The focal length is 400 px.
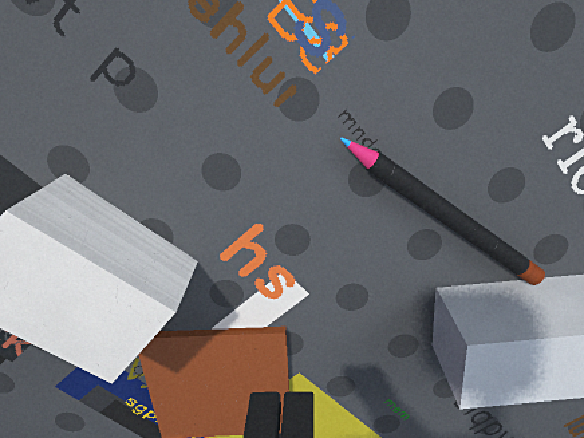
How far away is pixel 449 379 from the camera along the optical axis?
18.7cm

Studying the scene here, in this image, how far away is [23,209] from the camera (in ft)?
0.478

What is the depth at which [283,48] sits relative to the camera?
0.154 m

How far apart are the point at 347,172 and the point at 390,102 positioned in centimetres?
3.3

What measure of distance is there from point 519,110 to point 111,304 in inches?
7.07

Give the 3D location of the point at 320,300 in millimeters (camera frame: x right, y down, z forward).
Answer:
(15, 42, 202)

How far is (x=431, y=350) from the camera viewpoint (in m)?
0.215

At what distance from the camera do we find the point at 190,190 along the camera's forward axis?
17.8 cm

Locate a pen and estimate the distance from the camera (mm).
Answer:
(445, 212), 170 mm

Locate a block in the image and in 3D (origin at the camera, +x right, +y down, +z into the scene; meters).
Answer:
(77, 279), at (-0.078, 0.023, 0.152)

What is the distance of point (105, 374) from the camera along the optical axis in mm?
171

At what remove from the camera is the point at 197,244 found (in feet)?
0.620

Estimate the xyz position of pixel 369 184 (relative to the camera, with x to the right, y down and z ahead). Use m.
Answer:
(0.034, -0.015, 0.176)

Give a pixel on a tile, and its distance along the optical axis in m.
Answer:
(212, 377), 0.217 m

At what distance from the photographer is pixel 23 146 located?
0.171m

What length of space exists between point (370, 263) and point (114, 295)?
112 mm
